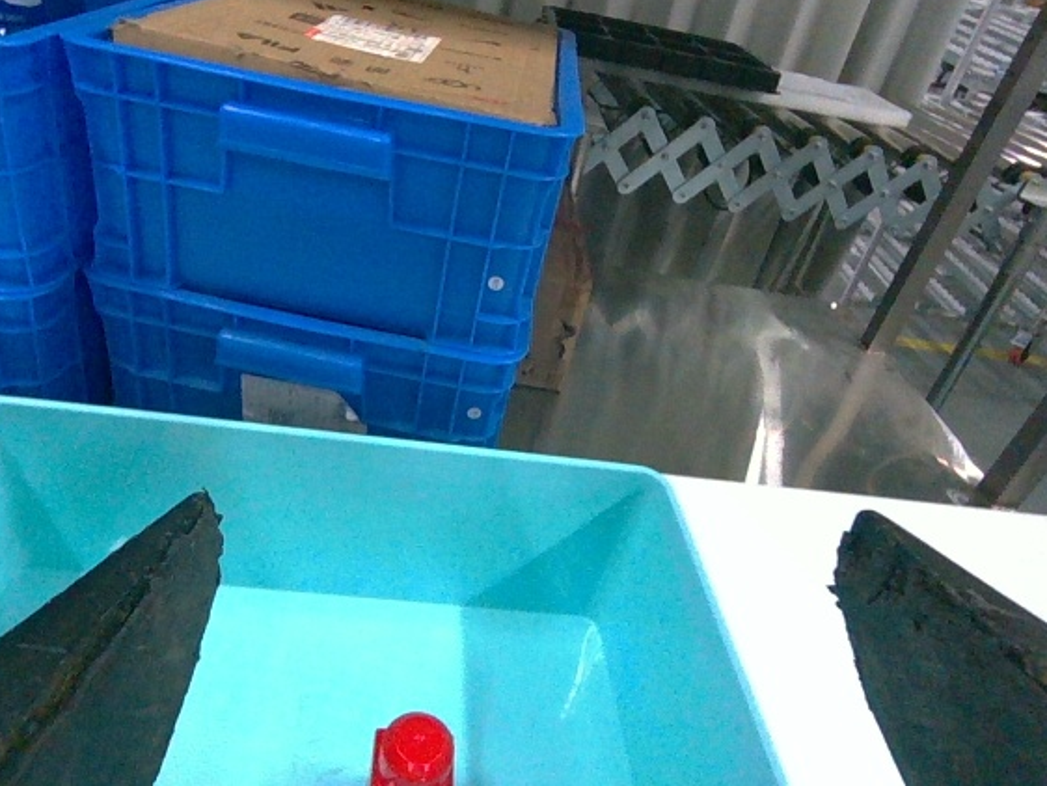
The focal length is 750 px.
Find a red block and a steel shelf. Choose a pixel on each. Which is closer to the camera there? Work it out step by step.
Red block: pixel (410, 755), depth ≈ 26.8 cm
Steel shelf: pixel (954, 209), depth ≈ 117.1 cm
Comparison: 26.8 < 117.1
Closer to the camera: red block
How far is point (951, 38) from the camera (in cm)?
187.4
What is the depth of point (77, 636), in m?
0.073
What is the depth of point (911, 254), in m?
1.233
